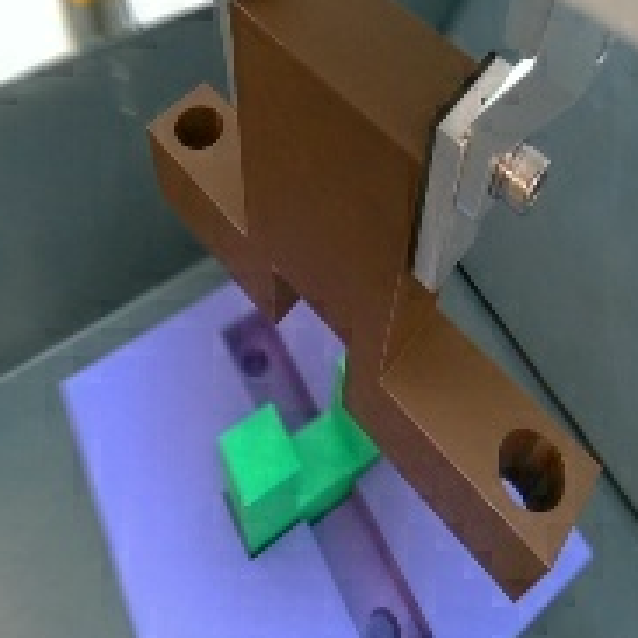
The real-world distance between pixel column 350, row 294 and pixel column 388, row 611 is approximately 0.210 meters.
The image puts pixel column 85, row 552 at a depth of 0.350 meters.
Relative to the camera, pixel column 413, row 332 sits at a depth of 0.173 meters.
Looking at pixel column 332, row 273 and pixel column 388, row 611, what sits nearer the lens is pixel column 332, row 273.
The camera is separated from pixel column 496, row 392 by 0.169 meters.
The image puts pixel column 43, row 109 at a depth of 0.332 meters.
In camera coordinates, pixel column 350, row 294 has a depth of 0.156 meters.
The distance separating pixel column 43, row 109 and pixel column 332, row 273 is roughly 0.264 meters.
